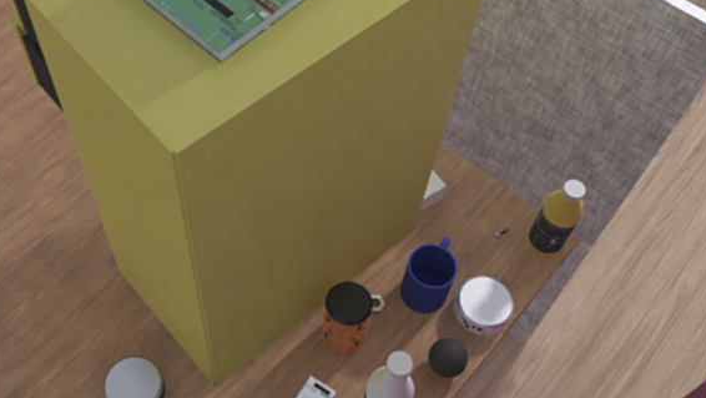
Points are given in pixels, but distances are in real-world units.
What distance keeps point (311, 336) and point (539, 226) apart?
0.39 m

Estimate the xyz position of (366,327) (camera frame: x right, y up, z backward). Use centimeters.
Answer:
(1.8, -18.1, -120.1)

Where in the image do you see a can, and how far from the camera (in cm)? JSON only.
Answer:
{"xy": [346, 317], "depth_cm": 116.1}

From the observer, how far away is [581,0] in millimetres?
1348

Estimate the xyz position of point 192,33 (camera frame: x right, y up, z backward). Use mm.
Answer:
(-146, 151, -759)

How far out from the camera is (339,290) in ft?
3.88

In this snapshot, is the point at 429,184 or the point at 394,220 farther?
the point at 429,184

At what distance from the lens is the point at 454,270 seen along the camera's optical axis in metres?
1.25

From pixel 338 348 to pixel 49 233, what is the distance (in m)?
0.50

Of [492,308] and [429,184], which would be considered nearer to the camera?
[492,308]

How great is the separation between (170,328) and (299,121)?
0.54m

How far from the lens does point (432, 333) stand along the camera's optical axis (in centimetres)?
129.2

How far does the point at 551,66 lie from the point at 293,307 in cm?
63.7

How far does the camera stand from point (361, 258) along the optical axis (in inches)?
50.54

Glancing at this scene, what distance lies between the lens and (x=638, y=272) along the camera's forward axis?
7.762ft

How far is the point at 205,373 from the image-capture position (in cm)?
121.8

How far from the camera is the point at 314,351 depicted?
1261 millimetres
